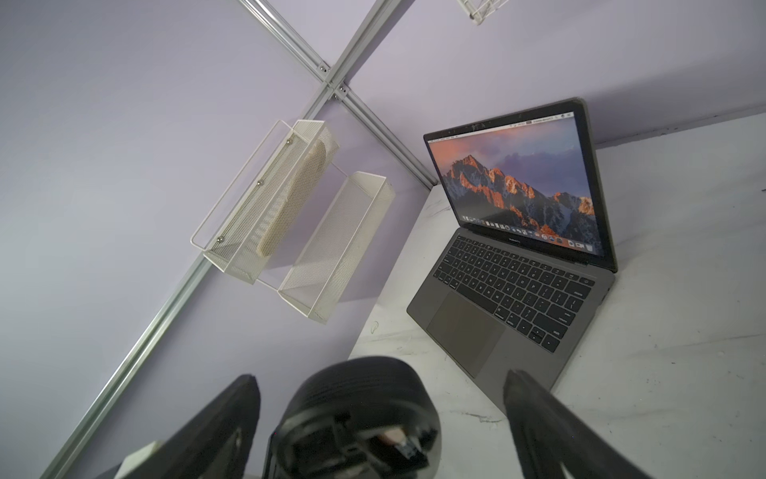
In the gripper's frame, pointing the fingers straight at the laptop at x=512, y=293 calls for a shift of 20.6 centimetres to the right and 17.7 centimetres down.
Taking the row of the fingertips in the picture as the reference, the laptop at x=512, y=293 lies above it.
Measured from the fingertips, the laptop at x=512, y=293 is 38.6 centimetres away.
